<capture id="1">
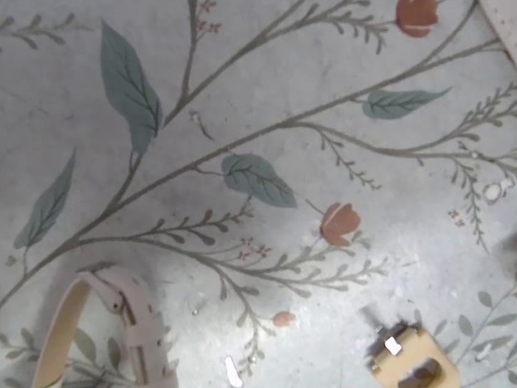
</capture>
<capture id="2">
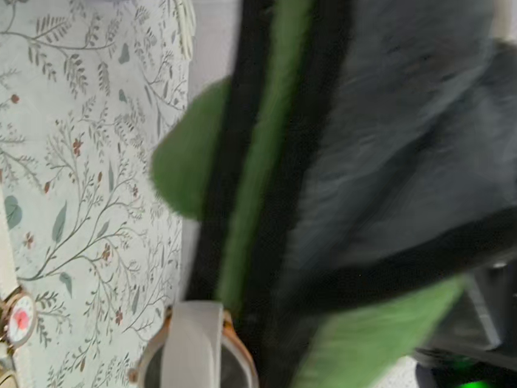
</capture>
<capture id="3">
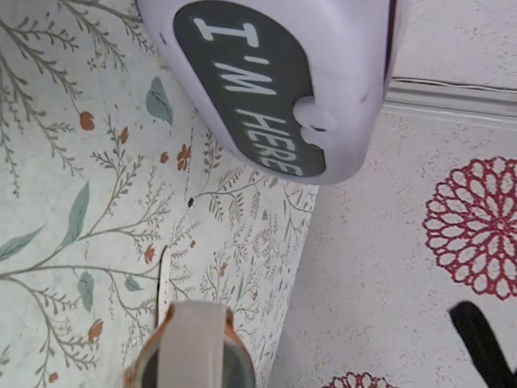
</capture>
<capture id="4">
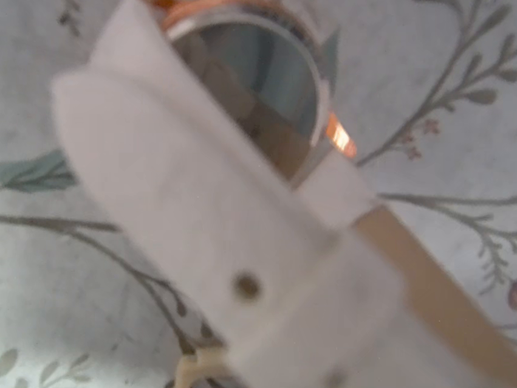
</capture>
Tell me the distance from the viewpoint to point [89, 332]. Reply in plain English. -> Point [89, 332] sits about 7.8 cm away.
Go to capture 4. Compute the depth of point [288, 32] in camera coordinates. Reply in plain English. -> 6.2 cm, roughly.
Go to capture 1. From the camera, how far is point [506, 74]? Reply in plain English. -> Roughly 12.7 cm from the viewpoint.
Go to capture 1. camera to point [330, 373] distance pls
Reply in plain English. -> It's about 13.8 cm away.
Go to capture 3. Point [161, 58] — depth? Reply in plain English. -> 20.9 cm from the camera.
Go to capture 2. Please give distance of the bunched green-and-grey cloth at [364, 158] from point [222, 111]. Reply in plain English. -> Somewhere around 3.6 cm.
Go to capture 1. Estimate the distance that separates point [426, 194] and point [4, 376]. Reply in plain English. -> About 13.5 cm, straight-line.
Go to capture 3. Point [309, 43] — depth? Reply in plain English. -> 15.6 cm from the camera.
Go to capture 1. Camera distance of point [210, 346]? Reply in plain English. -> 12.5 cm, roughly.
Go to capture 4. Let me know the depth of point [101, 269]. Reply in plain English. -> The camera is 7.3 cm from point [101, 269].
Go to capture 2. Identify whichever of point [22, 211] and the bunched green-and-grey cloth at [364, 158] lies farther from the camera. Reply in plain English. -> Point [22, 211] is farther.
